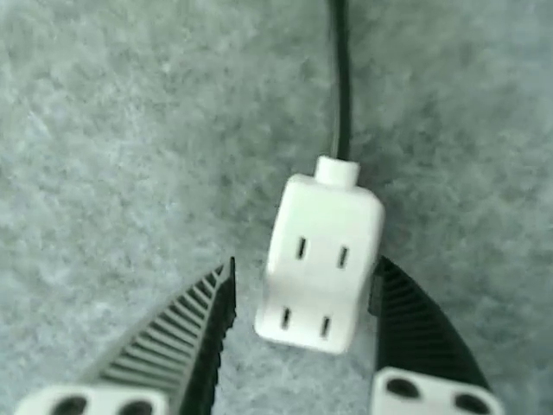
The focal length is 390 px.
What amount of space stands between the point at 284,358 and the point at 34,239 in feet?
0.361

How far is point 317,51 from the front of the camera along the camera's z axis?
0.132 meters

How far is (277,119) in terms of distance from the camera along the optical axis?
0.455ft

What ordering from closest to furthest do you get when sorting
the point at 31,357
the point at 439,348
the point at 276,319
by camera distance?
the point at 439,348 < the point at 276,319 < the point at 31,357

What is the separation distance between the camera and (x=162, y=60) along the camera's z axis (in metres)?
0.134

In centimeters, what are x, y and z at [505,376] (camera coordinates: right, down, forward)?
(9.7, 7.0, 16.0)

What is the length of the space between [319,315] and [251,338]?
0.049m

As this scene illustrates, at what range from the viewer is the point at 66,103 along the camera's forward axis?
0.139 meters

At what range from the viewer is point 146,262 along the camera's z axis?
155mm

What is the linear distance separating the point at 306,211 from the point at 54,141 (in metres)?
0.095

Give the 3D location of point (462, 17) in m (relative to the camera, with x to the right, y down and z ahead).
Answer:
(0.061, -0.059, 0.124)

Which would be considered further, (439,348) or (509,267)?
(509,267)

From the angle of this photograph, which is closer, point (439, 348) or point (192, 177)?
point (439, 348)

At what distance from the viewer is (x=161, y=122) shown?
5.51 inches

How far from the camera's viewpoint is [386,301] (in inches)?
3.96

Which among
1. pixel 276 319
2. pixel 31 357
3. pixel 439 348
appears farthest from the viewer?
pixel 31 357

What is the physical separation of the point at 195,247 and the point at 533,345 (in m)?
0.139

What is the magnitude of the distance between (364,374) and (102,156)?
134 mm

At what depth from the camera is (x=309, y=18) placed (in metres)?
0.129

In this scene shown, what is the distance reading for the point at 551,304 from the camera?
14.9cm

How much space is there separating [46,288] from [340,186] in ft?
0.413

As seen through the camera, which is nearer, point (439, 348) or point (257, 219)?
point (439, 348)

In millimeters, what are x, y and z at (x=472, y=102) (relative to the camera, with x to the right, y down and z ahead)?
(68, -34, 132)
